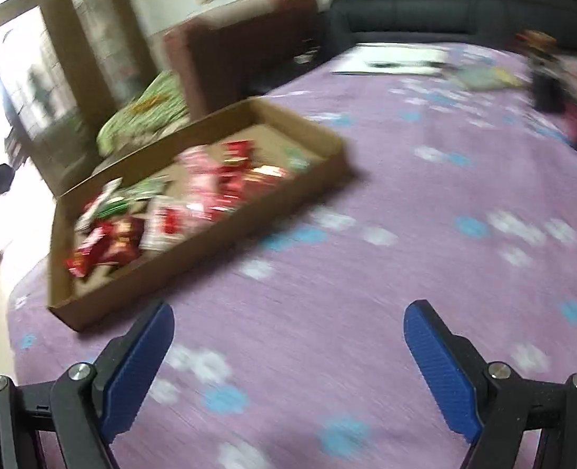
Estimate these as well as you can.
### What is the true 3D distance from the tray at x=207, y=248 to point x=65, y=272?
The direct distance between the tray at x=207, y=248 and point x=65, y=272 works out to 0.160 meters.

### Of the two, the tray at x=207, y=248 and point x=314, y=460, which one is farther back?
For the tray at x=207, y=248 versus point x=314, y=460, the deeper object is the tray at x=207, y=248.

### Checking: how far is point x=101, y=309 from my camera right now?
Point x=101, y=309 has a depth from the camera of 0.231 meters.

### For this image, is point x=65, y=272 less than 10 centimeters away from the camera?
no

